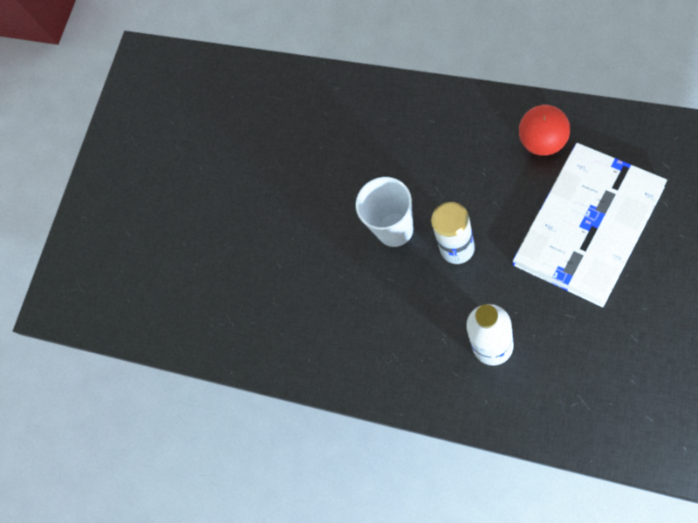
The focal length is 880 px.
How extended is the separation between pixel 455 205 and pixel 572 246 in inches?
7.82

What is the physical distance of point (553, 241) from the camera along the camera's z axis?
1.316 m

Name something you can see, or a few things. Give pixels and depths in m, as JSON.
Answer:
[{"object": "cup", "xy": [386, 210], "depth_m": 1.394}, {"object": "book", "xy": [589, 224], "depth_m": 1.313}, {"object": "bottle", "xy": [490, 334], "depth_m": 1.168}, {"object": "can", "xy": [453, 232], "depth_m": 1.240}]

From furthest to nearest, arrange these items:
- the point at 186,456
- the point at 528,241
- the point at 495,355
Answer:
the point at 186,456 → the point at 528,241 → the point at 495,355

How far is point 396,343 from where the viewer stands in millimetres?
1345

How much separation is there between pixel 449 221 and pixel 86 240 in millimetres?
651

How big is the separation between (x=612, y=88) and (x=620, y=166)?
0.818m

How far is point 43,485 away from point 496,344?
1.325m

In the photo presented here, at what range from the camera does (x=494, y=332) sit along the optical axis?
1167mm

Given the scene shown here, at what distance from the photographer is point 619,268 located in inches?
50.56

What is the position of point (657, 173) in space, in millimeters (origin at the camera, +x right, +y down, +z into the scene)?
(474, -135, 1346)

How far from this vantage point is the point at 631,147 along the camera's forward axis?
1367 mm

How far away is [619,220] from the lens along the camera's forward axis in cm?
130.6

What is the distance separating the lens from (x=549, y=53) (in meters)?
2.137

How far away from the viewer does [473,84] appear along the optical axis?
1.454 m

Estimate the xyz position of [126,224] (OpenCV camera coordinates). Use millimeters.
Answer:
(-382, -64, 1503)

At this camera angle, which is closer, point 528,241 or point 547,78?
point 528,241

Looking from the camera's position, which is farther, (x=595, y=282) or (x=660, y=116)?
(x=660, y=116)
